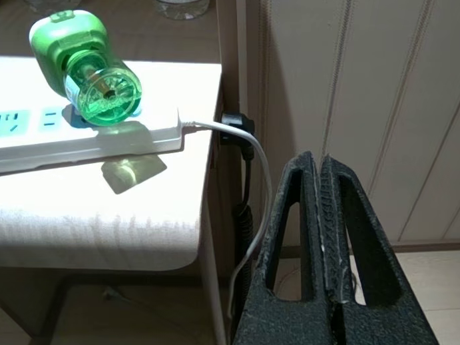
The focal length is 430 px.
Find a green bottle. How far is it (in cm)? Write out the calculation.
Position in the image: (88, 76)
Opposite edges: (52, 89), (110, 52)
Size in pixels = sqrt((110 - 52)^2 + (89 - 52)^2) = 69 px
True size: about 5.1 cm
Distance = focal length * true size / size in pixels = 430 * 5.1 / 69 = 31.8 cm
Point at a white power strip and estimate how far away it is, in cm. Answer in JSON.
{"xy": [20, 140], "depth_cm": 32.9}
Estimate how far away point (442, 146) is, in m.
0.819
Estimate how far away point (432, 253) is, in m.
1.144
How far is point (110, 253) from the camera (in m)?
0.333
